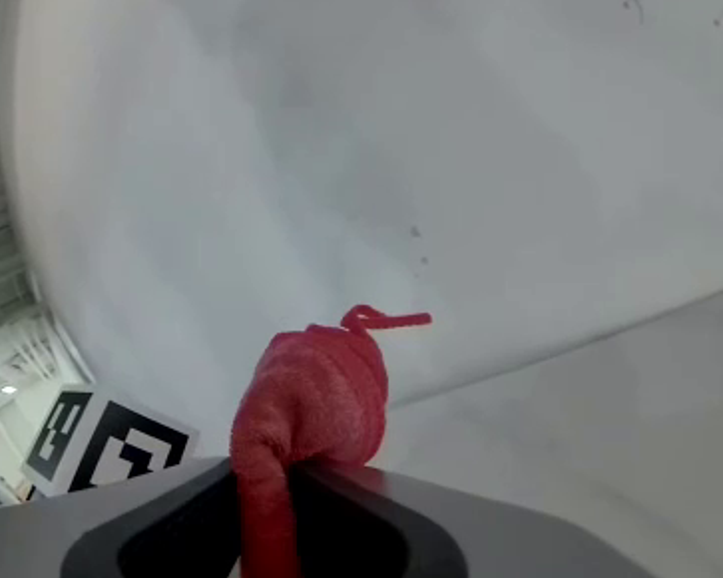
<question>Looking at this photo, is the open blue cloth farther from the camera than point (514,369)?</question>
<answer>open blue cloth not visible</answer>
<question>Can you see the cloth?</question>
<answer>yes</answer>
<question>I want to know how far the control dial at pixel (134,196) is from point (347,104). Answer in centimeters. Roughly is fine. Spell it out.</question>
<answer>control dial not found</answer>
